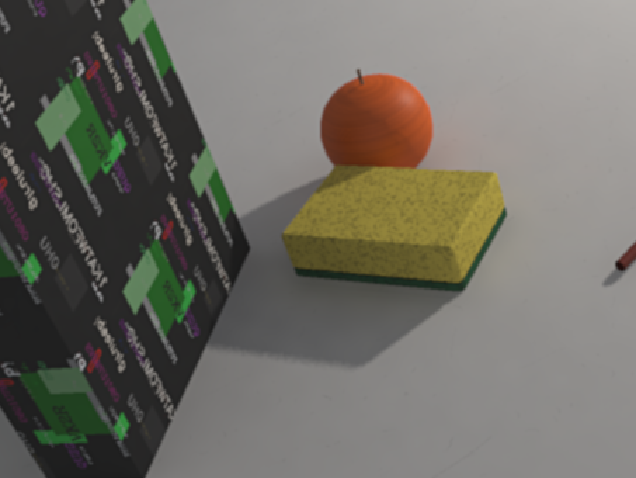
<question>The spot at pixel column 318, row 166 further away than the spot at pixel column 20, row 405?</question>
<answer>yep</answer>
<question>Compute the depth of the sponge seen at column 398, row 227 in camera coordinates. Use a full sentence.</question>
<answer>The depth of the sponge seen at column 398, row 227 is 62.0 cm.</answer>
<question>Give the depth of the spot at pixel column 360, row 168 relative to the camera. Use a full sentence.</question>
<answer>From the viewpoint of this photo, the spot at pixel column 360, row 168 is 68.3 cm away.</answer>
<question>Not the pixel distance, the real one: how far is the sponge seen at column 398, row 227 from the spot at pixel column 360, row 168? Use a full sentence.</question>
<answer>The distance separating the sponge seen at column 398, row 227 and the spot at pixel column 360, row 168 is roughly 7.5 cm.</answer>
<question>Range to the spot at pixel column 407, row 220? Use a full sentence.</question>
<answer>In this image, the depth of the spot at pixel column 407, row 220 is roughly 62.2 cm.</answer>
<question>Find the depth of the spot at pixel column 393, row 210. Use a full sentence.</question>
<answer>The photo places the spot at pixel column 393, row 210 at a depth of 63.5 cm.</answer>
<question>For this image, determine the depth of the spot at pixel column 393, row 90. Use a full sentence.</question>
<answer>The camera sees the spot at pixel column 393, row 90 at a depth of 68.4 cm.</answer>
